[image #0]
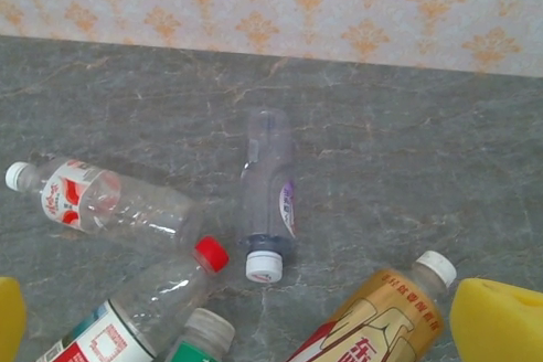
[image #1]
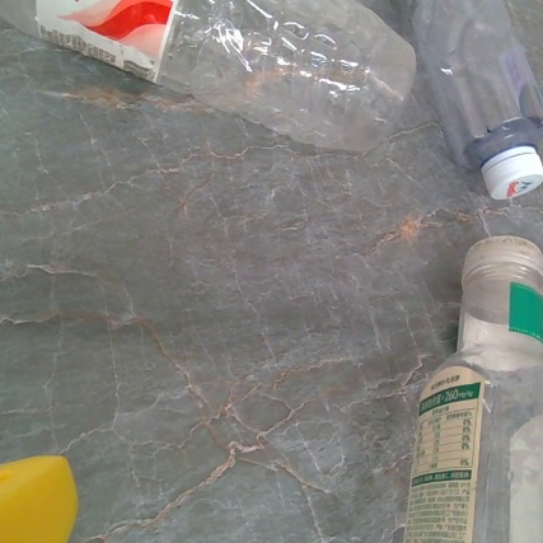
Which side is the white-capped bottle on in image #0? Left.
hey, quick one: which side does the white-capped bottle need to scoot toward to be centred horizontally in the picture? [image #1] Left.
